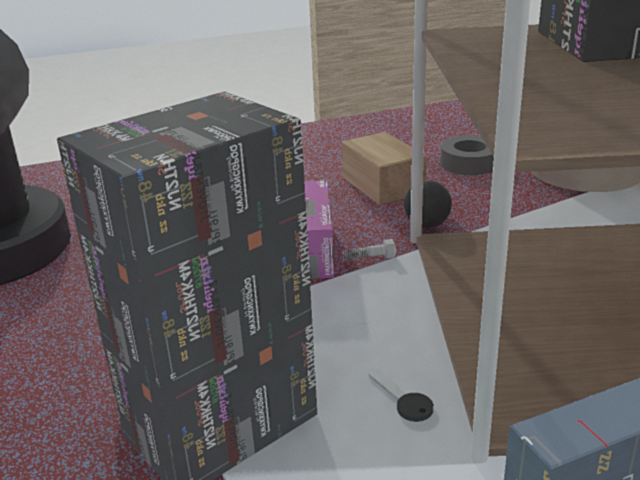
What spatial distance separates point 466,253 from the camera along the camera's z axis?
564mm

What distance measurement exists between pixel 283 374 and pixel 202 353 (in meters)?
0.059

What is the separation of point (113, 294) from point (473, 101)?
20.1 centimetres

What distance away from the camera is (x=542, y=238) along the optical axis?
1.902 ft

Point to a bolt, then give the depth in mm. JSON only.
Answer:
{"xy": [371, 251], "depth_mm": 567}

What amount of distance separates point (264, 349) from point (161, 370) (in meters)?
0.059

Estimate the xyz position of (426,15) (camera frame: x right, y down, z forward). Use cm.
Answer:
(7.3, -15.4, 50.8)

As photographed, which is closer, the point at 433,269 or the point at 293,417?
the point at 293,417

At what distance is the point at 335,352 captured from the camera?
18.59 inches

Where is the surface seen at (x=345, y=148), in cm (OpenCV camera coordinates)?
(2.4, -8.6, 69.5)

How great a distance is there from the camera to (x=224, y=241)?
1.087 feet

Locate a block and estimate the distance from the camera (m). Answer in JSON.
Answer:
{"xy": [379, 166], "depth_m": 0.642}

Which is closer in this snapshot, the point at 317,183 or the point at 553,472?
the point at 553,472

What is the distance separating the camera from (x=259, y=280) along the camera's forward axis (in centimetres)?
35.4

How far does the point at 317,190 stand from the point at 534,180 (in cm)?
22.7

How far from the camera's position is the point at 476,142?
2.419 feet

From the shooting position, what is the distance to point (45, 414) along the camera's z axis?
17.16 inches

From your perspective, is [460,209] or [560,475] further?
[460,209]

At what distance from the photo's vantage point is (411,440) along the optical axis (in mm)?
401
